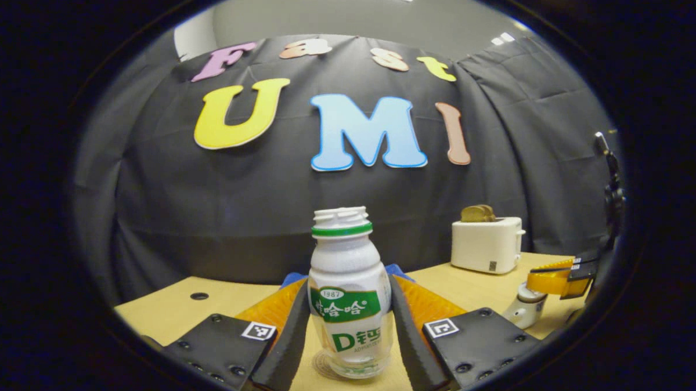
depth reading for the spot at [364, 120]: 544 millimeters
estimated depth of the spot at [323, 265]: 102 millimeters
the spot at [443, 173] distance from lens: 586 millimeters
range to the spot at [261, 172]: 471 millimeters
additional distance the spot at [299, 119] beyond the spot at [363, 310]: 420 millimeters
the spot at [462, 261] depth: 452 millimeters
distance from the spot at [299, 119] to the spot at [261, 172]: 216 millimeters
